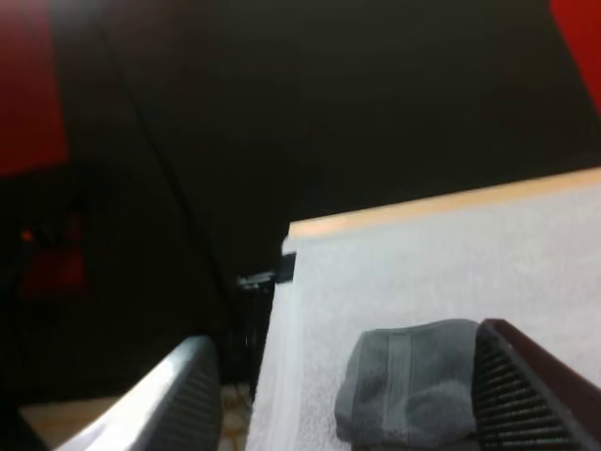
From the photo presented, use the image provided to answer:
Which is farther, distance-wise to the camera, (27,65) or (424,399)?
(27,65)

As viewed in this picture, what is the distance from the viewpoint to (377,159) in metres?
1.080

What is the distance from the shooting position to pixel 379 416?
1.846 feet

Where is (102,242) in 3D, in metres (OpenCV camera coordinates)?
(-0.472, 0.016, 1.288)

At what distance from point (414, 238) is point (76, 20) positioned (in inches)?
29.81

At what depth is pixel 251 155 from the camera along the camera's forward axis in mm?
1126

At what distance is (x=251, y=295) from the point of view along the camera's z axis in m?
0.830

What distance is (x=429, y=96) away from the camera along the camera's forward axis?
1.010 meters

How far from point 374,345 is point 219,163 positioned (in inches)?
24.64

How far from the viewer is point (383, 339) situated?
2.122ft

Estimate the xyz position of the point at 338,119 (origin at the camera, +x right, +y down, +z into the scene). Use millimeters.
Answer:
(46, -215, 1061)

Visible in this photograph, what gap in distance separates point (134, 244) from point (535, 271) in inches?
35.21

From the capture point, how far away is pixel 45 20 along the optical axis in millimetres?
1075

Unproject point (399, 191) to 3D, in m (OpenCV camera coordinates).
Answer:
(0.161, -0.083, 1.073)

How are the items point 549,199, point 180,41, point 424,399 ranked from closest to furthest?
1. point 424,399
2. point 549,199
3. point 180,41

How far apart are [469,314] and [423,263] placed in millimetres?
112

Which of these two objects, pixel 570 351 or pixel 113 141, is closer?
pixel 570 351

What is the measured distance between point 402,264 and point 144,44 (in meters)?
0.664

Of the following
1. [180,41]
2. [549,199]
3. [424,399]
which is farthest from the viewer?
[180,41]

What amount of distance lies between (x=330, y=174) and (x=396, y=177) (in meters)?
0.130

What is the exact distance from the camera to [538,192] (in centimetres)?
78.6

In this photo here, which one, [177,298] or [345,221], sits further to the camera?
[177,298]

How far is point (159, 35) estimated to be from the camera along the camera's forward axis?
1053mm
